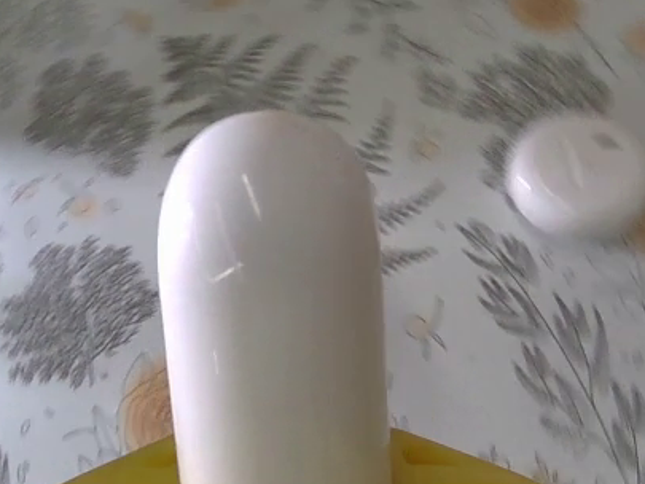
**how far away is the point at (x=376, y=190) from the camera in this shot
Measure in cm. Digits only.**
24.7

**How far are the point at (x=376, y=190) and the point at (x=586, y=483) from each other, in cm? Digits only.**
12.3

**Distance of the point at (x=550, y=242) relative to the point at (x=413, y=335), in cm? Digits only.**
6.2

**Is the separation between the point at (x=153, y=150) and the camera under 51 cm?**
Yes

**How much further from the camera does the point at (x=550, y=242) appear to be than the point at (x=586, y=483), in cm? Digits only.**
3.2

